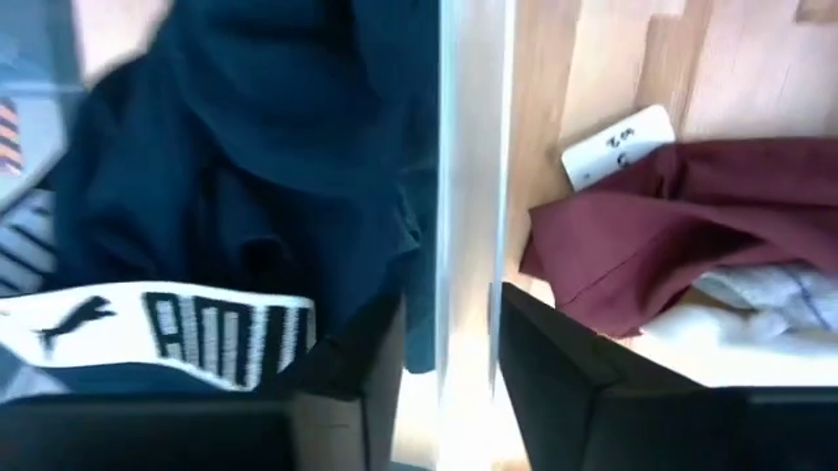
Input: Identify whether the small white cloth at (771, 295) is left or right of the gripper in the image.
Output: Right.
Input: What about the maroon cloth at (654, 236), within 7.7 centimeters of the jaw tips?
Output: No.
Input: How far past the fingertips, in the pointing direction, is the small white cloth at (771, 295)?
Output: 6.0 centimeters.
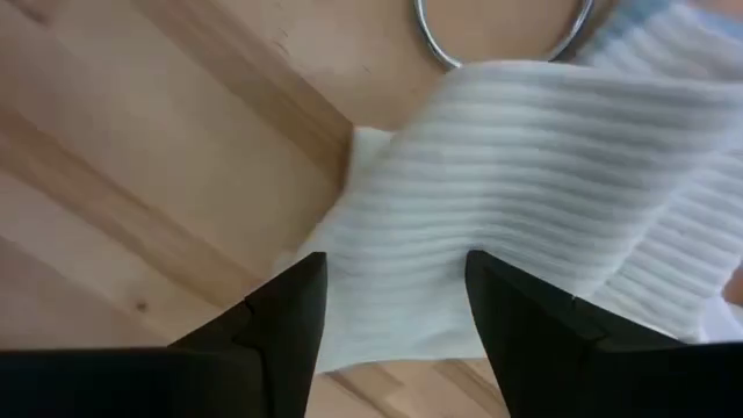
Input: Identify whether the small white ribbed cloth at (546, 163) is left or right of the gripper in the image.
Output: Right.
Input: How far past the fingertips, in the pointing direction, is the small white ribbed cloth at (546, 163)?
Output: 0.8 centimeters.
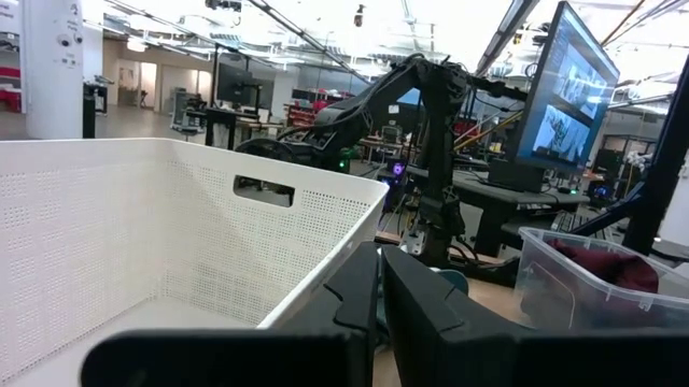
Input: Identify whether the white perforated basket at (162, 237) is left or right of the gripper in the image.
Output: Left.
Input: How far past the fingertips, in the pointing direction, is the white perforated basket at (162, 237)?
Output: 29.9 centimeters.
